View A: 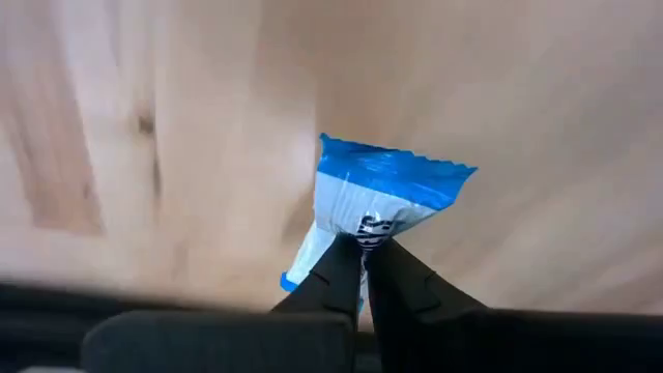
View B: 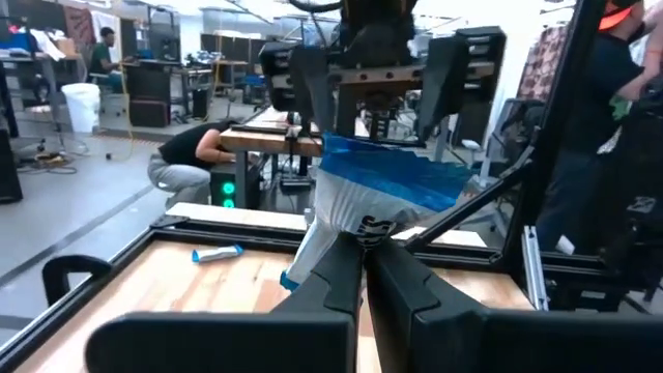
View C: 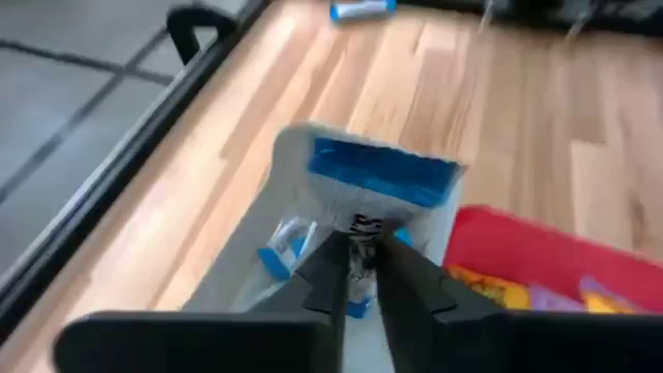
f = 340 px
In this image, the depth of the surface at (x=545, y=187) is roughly 12.1 in.
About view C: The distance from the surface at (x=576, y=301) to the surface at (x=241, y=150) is 12.2 in.
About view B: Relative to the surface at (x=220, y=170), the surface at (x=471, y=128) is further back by 52.3 in.
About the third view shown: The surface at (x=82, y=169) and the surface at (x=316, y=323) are 71.6 in apart.
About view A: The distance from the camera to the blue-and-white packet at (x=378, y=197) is 3.3 in.
